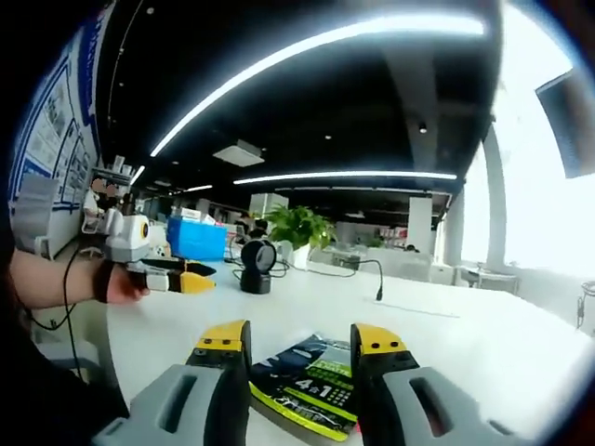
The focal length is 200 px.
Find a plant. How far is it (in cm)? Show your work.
Location: (299, 226)
Endpoints: (271, 227), (333, 227)
Size in pixels = 333 − 271 = 62 px
True size ≈ 32.0 cm
Depth = focal length × true size ÷ size in pixels = 200 × 32.0 ÷ 62 = 103.2 cm
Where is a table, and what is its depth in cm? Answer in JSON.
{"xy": [446, 325], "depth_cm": 32.6}
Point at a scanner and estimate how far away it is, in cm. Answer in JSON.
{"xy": [256, 265], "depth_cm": 45.6}
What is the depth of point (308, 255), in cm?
103.2
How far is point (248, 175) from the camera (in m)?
5.173
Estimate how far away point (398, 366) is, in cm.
5.9
